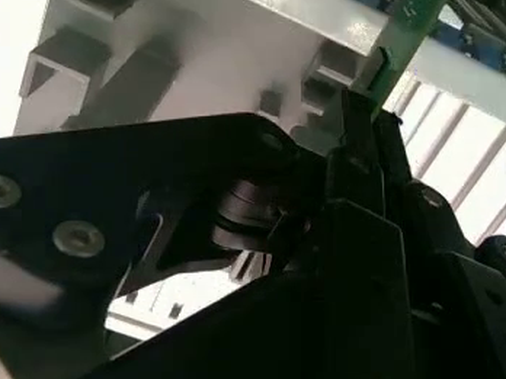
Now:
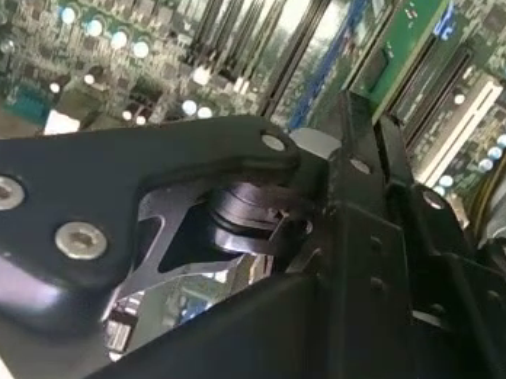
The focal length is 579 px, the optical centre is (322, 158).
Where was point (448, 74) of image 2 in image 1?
out of view
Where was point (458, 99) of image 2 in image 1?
out of view
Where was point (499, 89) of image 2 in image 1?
out of view
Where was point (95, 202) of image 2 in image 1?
on the gripper
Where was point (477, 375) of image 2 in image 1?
on the gripper
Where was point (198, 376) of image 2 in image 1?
on the gripper
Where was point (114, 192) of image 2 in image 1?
on the gripper
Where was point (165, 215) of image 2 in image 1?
on the gripper
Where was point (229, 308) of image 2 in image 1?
on the gripper
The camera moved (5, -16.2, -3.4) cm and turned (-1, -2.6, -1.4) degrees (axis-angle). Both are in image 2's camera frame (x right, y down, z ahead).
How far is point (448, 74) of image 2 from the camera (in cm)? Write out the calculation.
In image 1: out of view, so can't triangulate
Depth ≈ 31.0 cm
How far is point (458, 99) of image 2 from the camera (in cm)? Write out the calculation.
In image 1: out of view, so can't triangulate
Depth ≈ 31.1 cm
